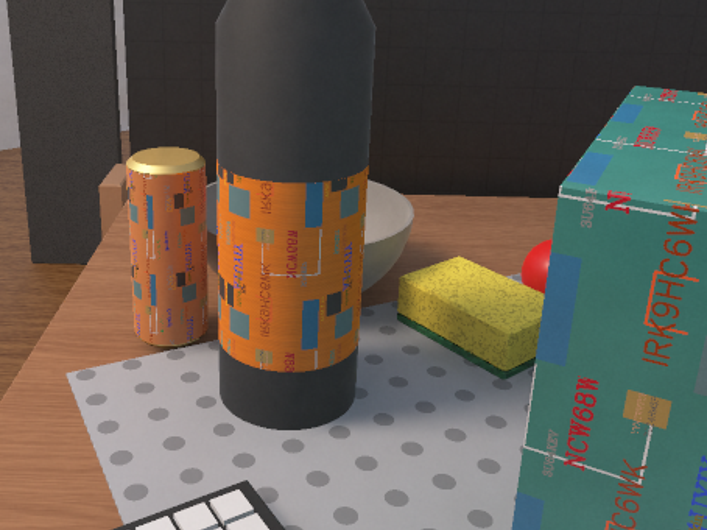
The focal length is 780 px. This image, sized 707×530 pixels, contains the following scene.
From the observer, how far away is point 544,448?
9.73 inches

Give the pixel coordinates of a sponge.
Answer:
(474,314)

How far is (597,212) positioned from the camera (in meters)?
0.214

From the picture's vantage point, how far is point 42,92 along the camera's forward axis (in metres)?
2.000

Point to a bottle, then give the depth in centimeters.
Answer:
[291, 167], 40.7 centimeters

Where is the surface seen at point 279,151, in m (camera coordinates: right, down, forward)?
(-0.039, -0.059, 0.404)

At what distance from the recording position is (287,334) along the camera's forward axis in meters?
0.448

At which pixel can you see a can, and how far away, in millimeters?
(168, 245), 514 millimeters

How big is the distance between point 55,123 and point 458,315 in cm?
177.1

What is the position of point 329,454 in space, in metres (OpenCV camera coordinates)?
(-0.014, 0.107, 0.458)

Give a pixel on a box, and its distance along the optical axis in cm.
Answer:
(656, 374), 22.4 cm

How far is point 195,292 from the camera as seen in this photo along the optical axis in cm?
53.9

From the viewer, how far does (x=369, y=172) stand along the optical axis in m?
0.902

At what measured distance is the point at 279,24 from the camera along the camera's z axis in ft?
1.244

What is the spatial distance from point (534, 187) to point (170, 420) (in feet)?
1.899

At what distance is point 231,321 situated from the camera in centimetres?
46.1
